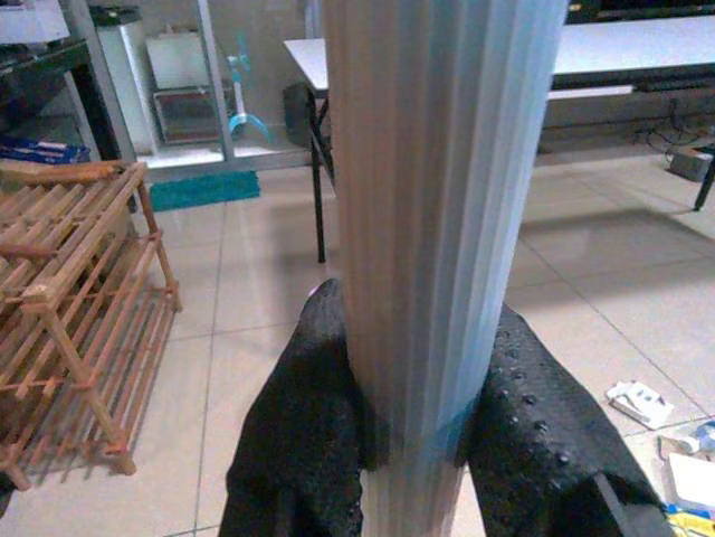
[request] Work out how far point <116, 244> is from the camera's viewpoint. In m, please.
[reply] about 1.181 m
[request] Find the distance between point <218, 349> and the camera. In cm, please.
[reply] about 117.9 cm
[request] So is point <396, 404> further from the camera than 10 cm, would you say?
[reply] no
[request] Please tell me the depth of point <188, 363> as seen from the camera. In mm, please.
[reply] about 1144 mm
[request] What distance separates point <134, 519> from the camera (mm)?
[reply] about 830 mm
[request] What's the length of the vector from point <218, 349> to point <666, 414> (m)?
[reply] about 1.061 m
